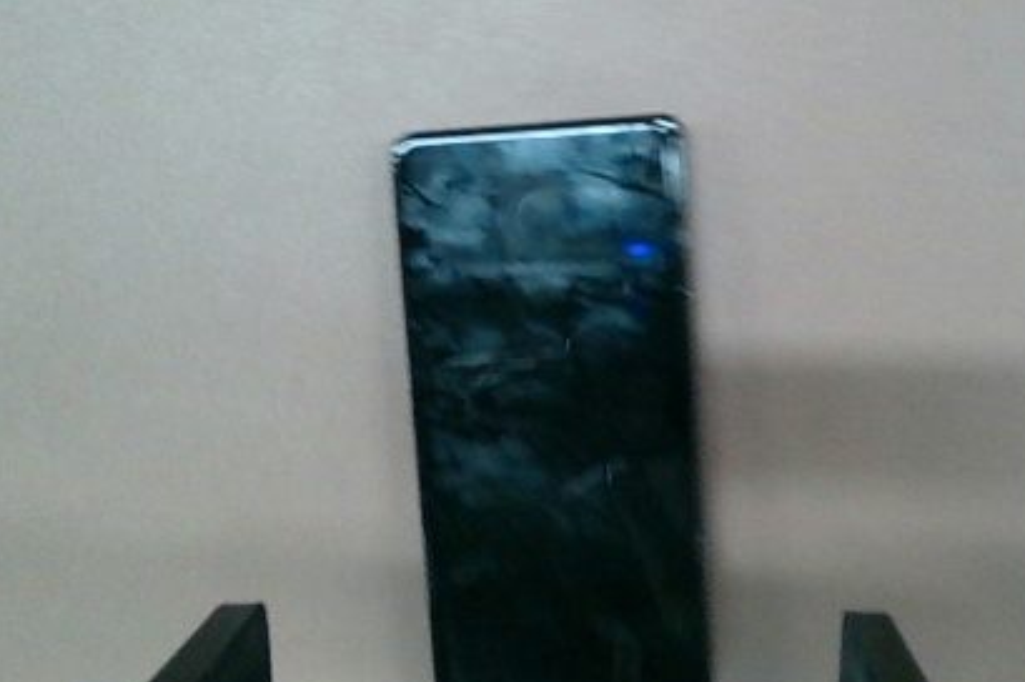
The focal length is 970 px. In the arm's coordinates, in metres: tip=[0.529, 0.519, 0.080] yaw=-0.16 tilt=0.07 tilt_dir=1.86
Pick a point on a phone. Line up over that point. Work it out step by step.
Phone: pixel (557, 427)
Going straight down, the gripper lands at: (589, 516)
Error right in the picture ≈ -0.008 m
Error up in the picture ≈ 0.022 m
Picture right, in the arm's axes = (cos(yaw), sin(yaw)) = (cos(-0.16), sin(-0.16)) = (0.987, -0.159)
Picture up, in the arm's axes = (-sin(yaw), cos(yaw)) = (0.159, 0.987)
Move = error right × picture right + error up × picture up = -0.008 × (0.987, -0.159) + 0.022 × (0.159, 0.987) = (-0.004, 0.023) m
Goal = tip + move = (0.529, 0.519) + (-0.004, 0.023) = (0.525, 0.542) m
Distance to move = √((-0.004)² + 0.023²) = 0.023 m
Lined up before moving (within 0.02 m)? 0.023 ≥ 0.02, so no
